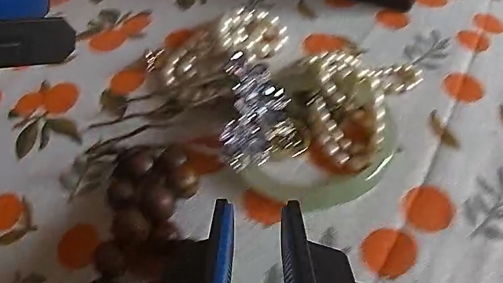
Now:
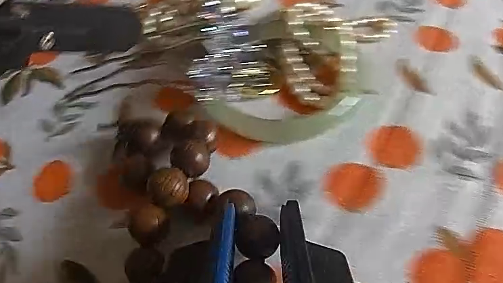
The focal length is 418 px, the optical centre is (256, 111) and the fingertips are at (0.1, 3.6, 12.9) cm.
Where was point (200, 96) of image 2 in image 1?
[232, 161]
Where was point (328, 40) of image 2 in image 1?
[358, 95]
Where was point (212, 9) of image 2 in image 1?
[237, 62]
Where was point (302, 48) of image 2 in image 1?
[332, 104]
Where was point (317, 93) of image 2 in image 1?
[347, 152]
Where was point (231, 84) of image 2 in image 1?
[265, 147]
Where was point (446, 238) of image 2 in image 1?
out of view
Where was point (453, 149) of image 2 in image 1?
[484, 208]
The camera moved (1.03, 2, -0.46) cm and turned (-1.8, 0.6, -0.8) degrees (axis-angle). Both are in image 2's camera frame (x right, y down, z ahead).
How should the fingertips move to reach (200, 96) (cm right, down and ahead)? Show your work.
In image 1: (232, 161)
Lens distortion: small
With the camera's turn undone = (232, 161) rotated by (1.8, -0.6, 0.8) degrees = (227, 147)
Parallax in y = 147 − 96 = 51 px
Pixels from centre = 147 − 111 = 36 px
Depth = (focal length × move down − pixels from centre × move ahead) / parallax = (418 × 2 − 36 × (-0.46)) / 51 = (836 − (-16.56)) / 51 = 852.56 / 51 = 16.7 cm
Right of the camera = (x − centre x) × depth / focal length = (200 − 256) × 16.7 / 418 = -2.2 cm
Down from the camera = (y − centre y) × depth / focal length = (96 − 111) × 16.7 / 418 = -0.6 cm
From the fingertips = (right, down, depth) − fingertips = (-2.2, -0.6, 16.7) − (0.1, 3.6, 12.9) = (-2.3, -4.2, 3.8) cm
Between the fingers? no
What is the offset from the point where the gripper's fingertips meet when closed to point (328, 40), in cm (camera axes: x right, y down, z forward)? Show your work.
In image 1: (358, 95)
Lens distortion: small
With the camera's turn undone = (358, 95) rotated by (1.8, -0.6, 0.8) degrees = (354, 83)
Parallax in y = 83 − 40 = 43 px
Pixels from centre = 83 − 111 = -28 px
Depth = (focal length × move down − pixels from centre × move ahead) / parallax = (418 × 2 − (-28) × (-0.46)) / 43 = (836 − 12.88) / 43 = 823.12 / 43 = 19.1 cm
Right of the camera = (x − centre x) × depth / focal length = (328 − 256) × 19.1 / 418 = 3.3 cm
Down from the camera = (y − centre y) × depth / focal length = (40 − 111) × 19.1 / 418 = -3.2 cm
From the fingertips = (right, down, depth) − fingertips = (3.3, -3.2, 19.1) − (0.1, 3.6, 12.9) = (3.2, -6.8, 6.2) cm
Between the fingers? no
